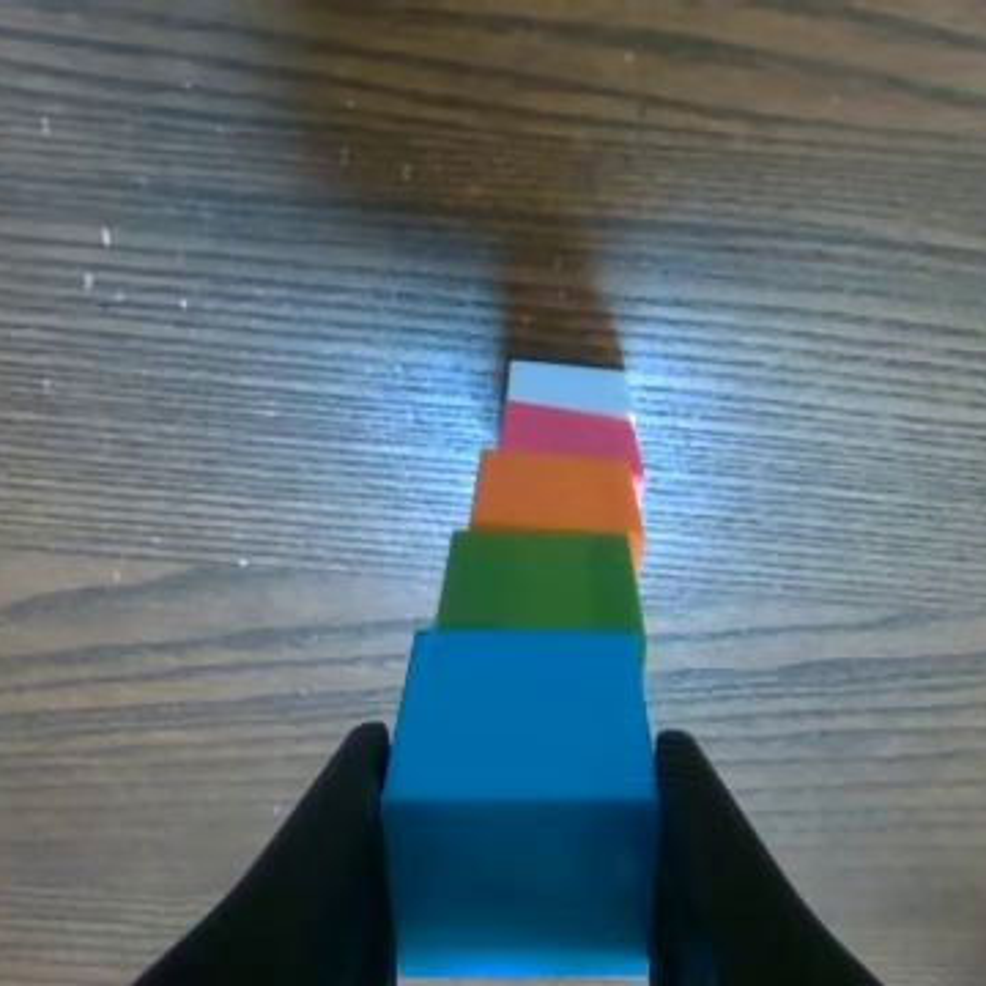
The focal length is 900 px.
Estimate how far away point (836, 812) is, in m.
0.260
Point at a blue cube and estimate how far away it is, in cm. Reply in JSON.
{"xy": [510, 812], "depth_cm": 8.1}
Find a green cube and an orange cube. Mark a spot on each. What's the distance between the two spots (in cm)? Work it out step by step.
Green cube: at (527, 579), depth ≈ 12.0 cm
Orange cube: at (540, 491), depth ≈ 14.1 cm
Gap across the image ≈ 1.2 cm
Depth gap = 14.1 − 12.0 = 2.1 cm
Distance = √(gap across the image² + depth gap²) = √(1.2² + 2.1²) = 2.4 cm
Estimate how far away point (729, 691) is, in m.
0.241
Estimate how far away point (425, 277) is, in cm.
19.2
